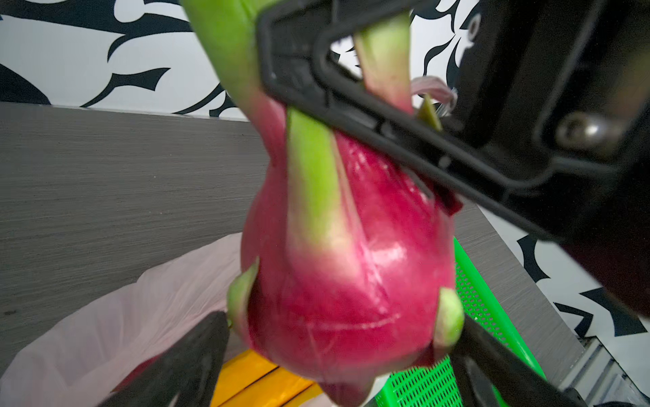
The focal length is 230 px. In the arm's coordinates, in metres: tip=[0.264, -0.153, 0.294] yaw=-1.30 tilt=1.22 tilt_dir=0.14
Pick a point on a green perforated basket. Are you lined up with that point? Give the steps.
Green perforated basket: at (416, 387)
Spot straight below the gripper: (331, 325)
Offset right in the picture ~ 0.238 m
Offset up in the picture ~ -0.001 m
Picture right, in the arm's axes = (cos(yaw), sin(yaw)) = (cos(-1.30), sin(-1.30)) = (0.267, -0.964)
Picture up, in the arm's axes = (-sin(yaw), cos(yaw)) = (0.964, 0.267)
Move = offset right * picture right + offset up * picture up = 0.238 * (0.267, -0.964) + (-0.001) * (0.964, 0.267) = (0.063, -0.230) m
Goal = tip + move = (0.264, -0.153) + (0.063, -0.230) = (0.327, -0.383) m
Length of the move = sqrt(0.063**2 + (-0.230)**2) = 0.238 m
Lined up (within 0.02 m)? 0.238 >= 0.02, so no
